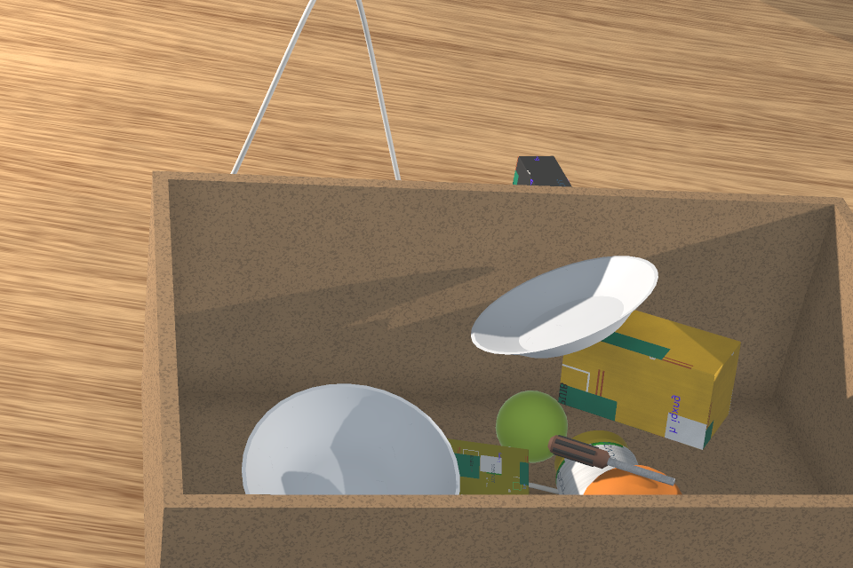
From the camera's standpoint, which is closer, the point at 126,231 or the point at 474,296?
the point at 474,296

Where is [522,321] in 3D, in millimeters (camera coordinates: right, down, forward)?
(81, 32, 1401)

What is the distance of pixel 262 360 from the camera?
1468 millimetres

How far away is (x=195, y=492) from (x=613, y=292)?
38.1 cm

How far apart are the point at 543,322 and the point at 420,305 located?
124 millimetres

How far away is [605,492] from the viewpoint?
1.229 m

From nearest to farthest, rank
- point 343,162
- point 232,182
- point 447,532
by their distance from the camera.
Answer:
point 447,532, point 232,182, point 343,162

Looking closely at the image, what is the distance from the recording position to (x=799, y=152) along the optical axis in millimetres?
2008

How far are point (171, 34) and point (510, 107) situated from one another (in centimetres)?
42.2

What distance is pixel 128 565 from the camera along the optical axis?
1.294 m

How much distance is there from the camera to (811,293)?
150.4 centimetres

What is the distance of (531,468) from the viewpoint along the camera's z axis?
4.761ft

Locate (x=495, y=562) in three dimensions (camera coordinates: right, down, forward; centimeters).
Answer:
(4.5, 18.3, 110.4)

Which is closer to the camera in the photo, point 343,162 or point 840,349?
point 840,349

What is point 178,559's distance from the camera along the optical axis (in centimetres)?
106.0

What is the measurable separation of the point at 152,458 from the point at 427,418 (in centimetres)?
21.7

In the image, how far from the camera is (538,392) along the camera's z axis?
54.92 inches
